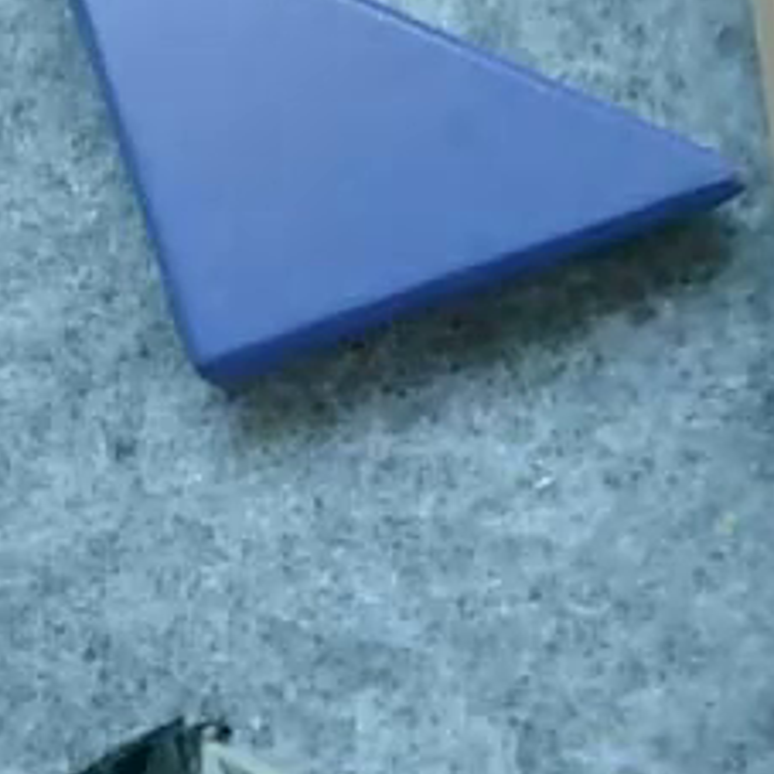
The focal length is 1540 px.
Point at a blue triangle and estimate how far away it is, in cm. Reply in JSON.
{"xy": [352, 144], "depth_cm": 12.4}
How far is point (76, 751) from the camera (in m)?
0.134
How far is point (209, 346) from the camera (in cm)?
12.5
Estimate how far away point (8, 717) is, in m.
0.135
